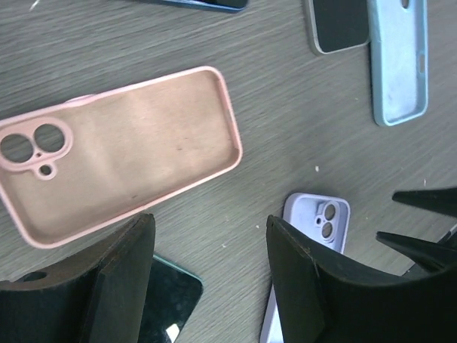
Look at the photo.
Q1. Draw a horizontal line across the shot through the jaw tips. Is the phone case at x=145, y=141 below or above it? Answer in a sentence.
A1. The phone case at x=145, y=141 appears above the jaw tips in the shot.

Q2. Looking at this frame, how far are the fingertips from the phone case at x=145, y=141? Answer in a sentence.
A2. From the fingertips, the distance to the phone case at x=145, y=141 comes to 80 mm.

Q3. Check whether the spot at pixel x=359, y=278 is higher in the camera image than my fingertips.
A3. No.

